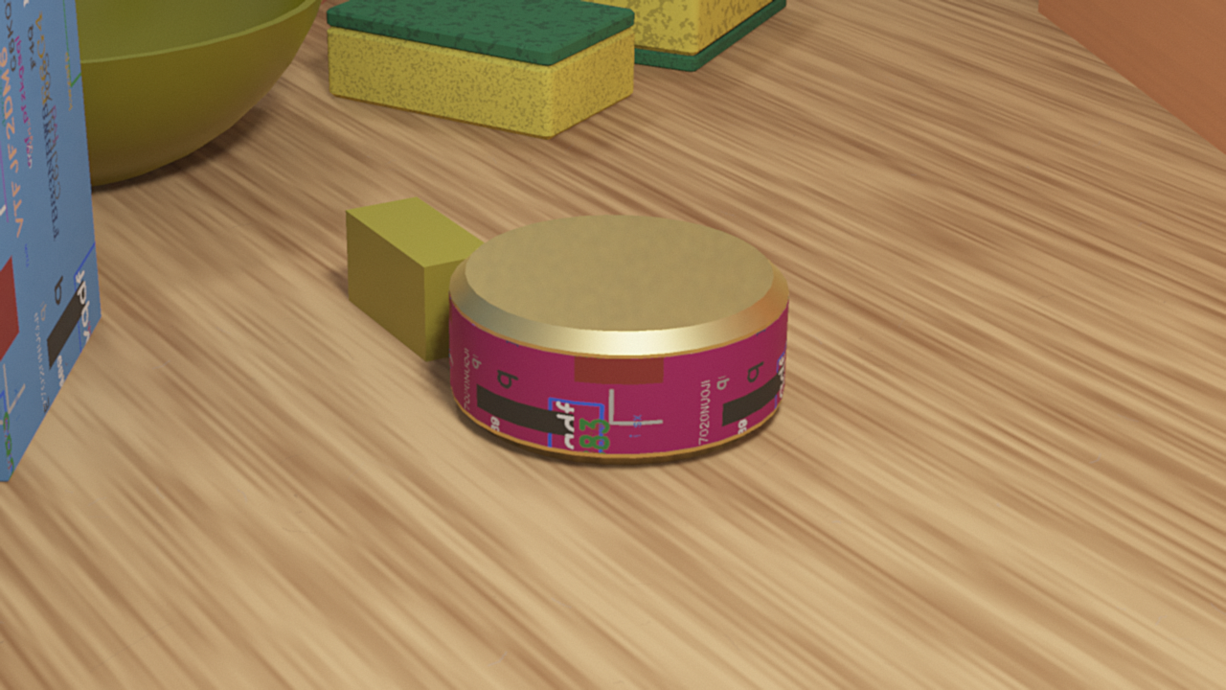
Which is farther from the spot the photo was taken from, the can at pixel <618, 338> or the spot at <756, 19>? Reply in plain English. That would be the spot at <756, 19>.
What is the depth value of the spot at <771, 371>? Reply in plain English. Estimated at 551 mm.
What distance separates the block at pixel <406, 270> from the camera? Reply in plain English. Approximately 592 mm.
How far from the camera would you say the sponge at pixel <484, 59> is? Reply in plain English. 758 mm, roughly.
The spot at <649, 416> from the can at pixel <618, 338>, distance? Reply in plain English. Straight line: 21 mm.
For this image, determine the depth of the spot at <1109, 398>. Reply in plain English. Approximately 580 mm.
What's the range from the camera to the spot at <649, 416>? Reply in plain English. I'd say 532 mm.
